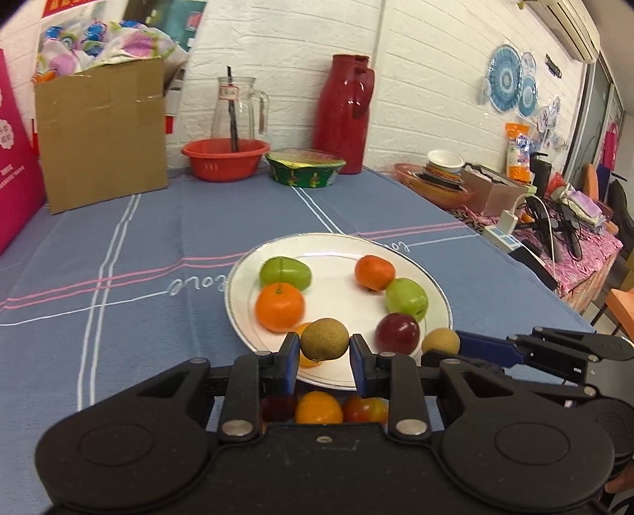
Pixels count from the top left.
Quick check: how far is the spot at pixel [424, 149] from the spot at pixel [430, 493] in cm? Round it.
98 centimetres
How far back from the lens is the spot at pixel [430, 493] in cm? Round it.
4 centimetres
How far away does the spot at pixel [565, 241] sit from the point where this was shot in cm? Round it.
78 centimetres
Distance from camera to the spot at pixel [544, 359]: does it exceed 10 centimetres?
Yes
